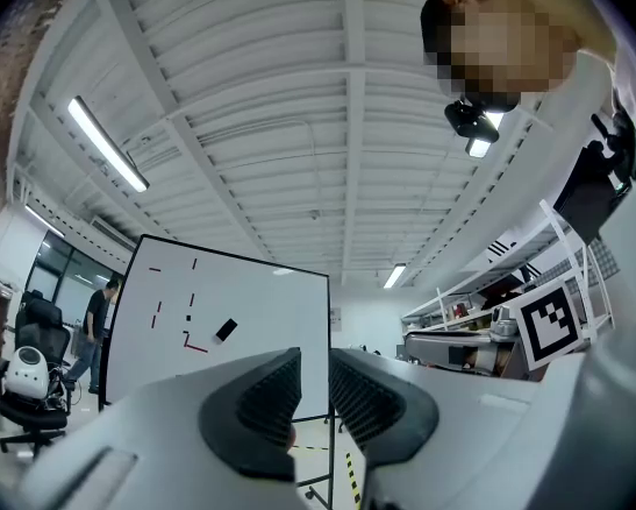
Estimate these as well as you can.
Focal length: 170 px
<question>What's the camera depth reading for the whiteboard seen at 233,318? Tell me briefly.</question>
<answer>Looks like 0.80 m.</answer>
<question>How distant is the whiteboard seen at 233,318 from the spot at 465,345? Tell me briefly.</question>
<answer>About 0.91 m.</answer>
<question>Of the spot at 255,158 and the spot at 237,257, which lies nearer to the camera? Tell me briefly.</question>
<answer>Closer: the spot at 237,257</answer>
<question>How far away does the spot at 334,269 sit from the point where this was shot? Tell me briefly.</question>
<answer>I'd say 4.00 m.</answer>
<question>Report the depth value at the spot at 274,198. Tell me briefly.</question>
<answer>The camera is 2.15 m from the spot at 274,198.</answer>
<question>What's the distance between the spot at 377,306 and the spot at 255,158? Tell me briefly.</question>
<answer>Around 4.07 m.</answer>
<question>Which is closer to the camera if you compare the spot at 465,345 and the spot at 377,306? Tell me briefly.</question>
<answer>I'd say the spot at 465,345.</answer>
<question>Where along the depth axis is the spot at 384,220, counting from the camera? Tell me briefly.</question>
<answer>Maybe 2.51 m.</answer>
